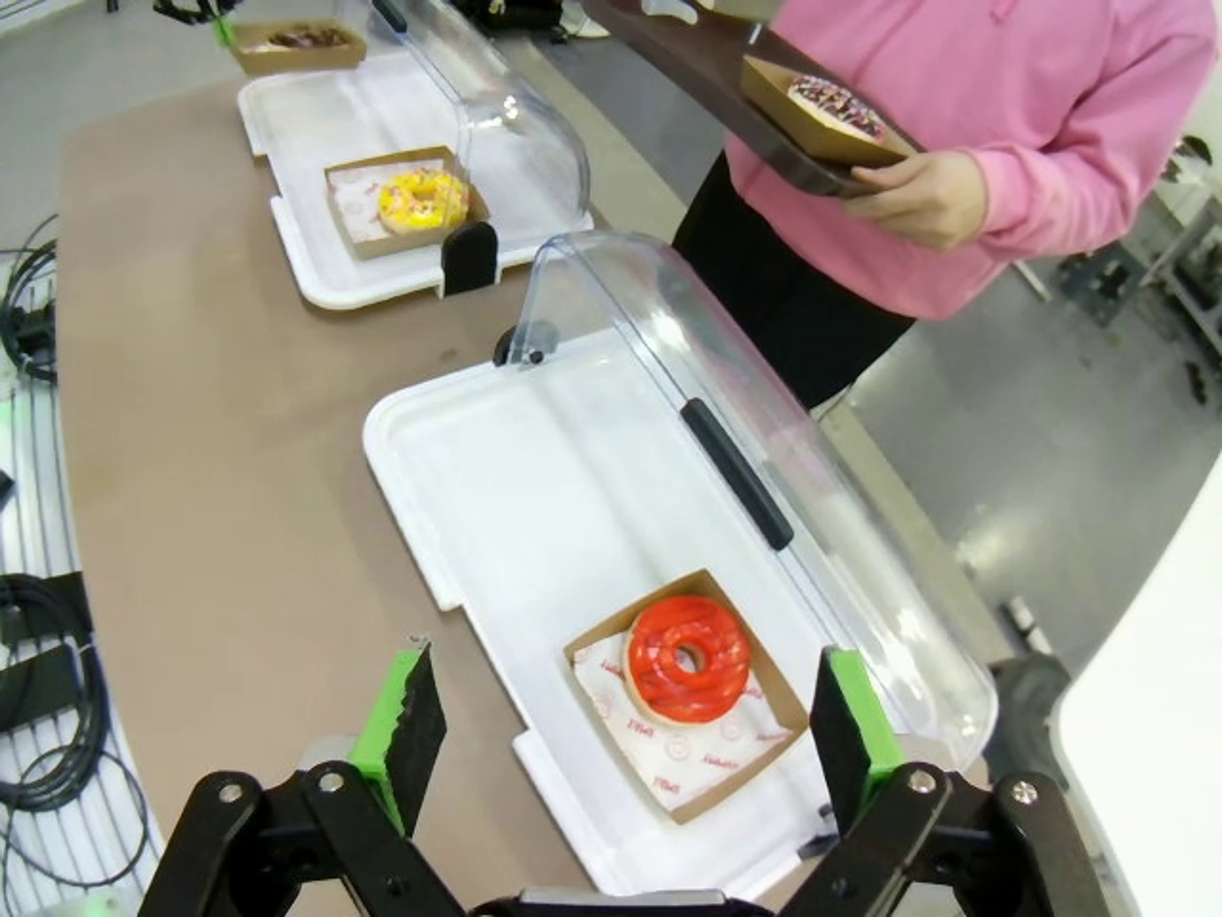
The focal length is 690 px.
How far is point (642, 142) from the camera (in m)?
2.412
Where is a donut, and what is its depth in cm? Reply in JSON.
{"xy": [684, 625], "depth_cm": 47.4}
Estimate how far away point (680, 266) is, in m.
0.458
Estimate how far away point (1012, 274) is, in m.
2.720
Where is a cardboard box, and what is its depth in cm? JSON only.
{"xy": [791, 715], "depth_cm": 47.4}
